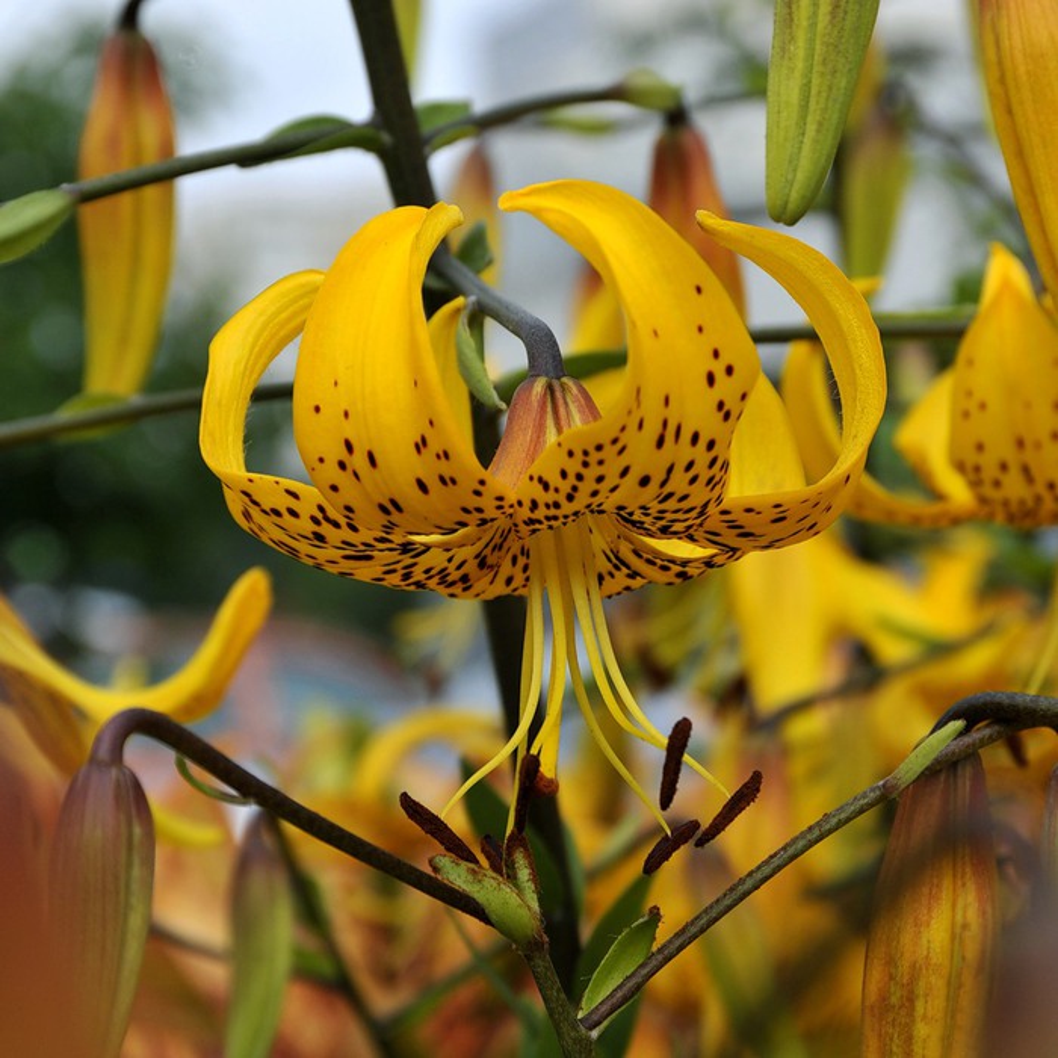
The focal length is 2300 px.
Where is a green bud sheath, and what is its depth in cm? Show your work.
Location: (491, 898)
Opposite edges: (440, 854), (540, 939)
Size in the image = √((540 − 440)² + (939 − 854)²) = 131 px
Physical size ≈ 1.6 cm
Distance = focal length × physical size / size in the image = 2300 × 1.6 / 131 = 28.1 cm
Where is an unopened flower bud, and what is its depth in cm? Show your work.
Location: (126, 216)
Opposite edges: (120, 395), (132, 29)
Size in the image = √((132 − 120)² + (395 − 29)²) = 366 px
Physical size ≈ 6.6 cm
Distance = focal length × physical size / size in the image = 2300 × 6.6 / 366 = 41.5 cm
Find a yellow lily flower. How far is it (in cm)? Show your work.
Location: (550, 448)
Opposite edges: (206, 442), (877, 417)
Size in the image = √((877 − 206)² + (442 − 417)²) = 671 px
Physical size ≈ 8.9 cm
Distance = focal length × physical size / size in the image = 2300 × 8.9 / 671 = 30.5 cm
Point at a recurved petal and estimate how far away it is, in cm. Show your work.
Location: (661, 371)
Opposite edges: (631, 198), (658, 534)
Size in the image = √((658 − 631)² + (534 − 198)²) = 337 px
Physical size ≈ 4.3 cm
Distance = focal length × physical size / size in the image = 2300 × 4.3 / 337 = 29.3 cm
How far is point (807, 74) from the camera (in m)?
0.324
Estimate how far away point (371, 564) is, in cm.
34.5
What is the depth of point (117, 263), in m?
0.414
